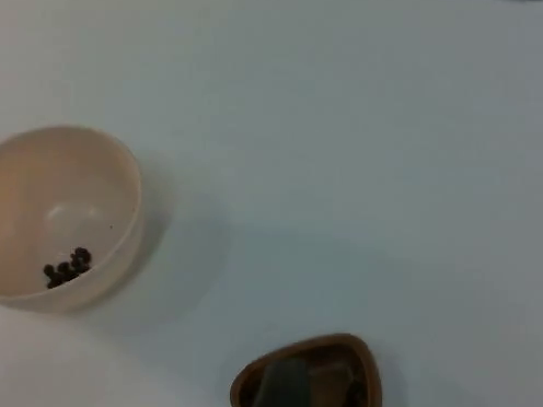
Between point 252,62 and point 468,289, which is at greater depth?
(1) point 252,62
(2) point 468,289
(1)
Distance of point 405,112 from the lens?
(1) 56.6 cm
(2) 35.4 cm
(1)
Work out how far point 1,220 is from the camera's viewpoint.
(1) 10.6 cm
(2) 17.8 cm
(3) 50.8 cm
(4) 30.1 cm
(3)
How far from the camera would you say point 168,309 is?
(1) 48.4 cm
(2) 68.3 cm
(3) 34.4 cm
(4) 96.2 cm
(1)
Identify whichever of point 429,77 and point 163,358 lies farther from the camera.
(1) point 429,77
(2) point 163,358
(1)
